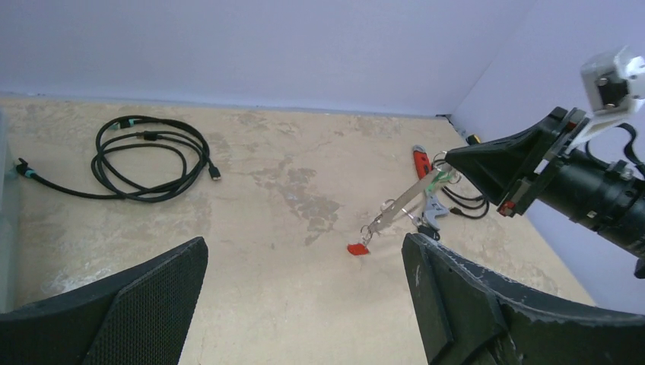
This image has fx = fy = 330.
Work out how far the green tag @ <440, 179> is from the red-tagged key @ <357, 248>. 8.0 inches
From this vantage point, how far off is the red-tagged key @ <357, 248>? 21.6 inches
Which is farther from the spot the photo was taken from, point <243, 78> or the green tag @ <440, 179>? Point <243, 78>
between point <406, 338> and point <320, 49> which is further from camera Point <320, 49>
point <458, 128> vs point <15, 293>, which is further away Point <458, 128>
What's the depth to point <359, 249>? 21.6 inches
